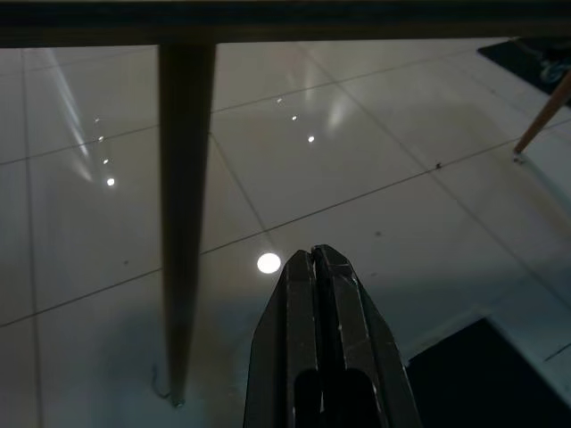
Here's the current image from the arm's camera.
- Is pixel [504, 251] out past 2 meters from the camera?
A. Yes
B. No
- B.
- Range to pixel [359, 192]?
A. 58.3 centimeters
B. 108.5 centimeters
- B.
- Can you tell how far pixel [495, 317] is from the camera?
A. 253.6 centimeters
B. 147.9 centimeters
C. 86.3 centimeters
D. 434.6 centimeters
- C.
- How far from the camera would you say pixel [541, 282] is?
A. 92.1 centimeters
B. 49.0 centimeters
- A.
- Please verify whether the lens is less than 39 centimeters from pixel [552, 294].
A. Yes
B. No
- B.
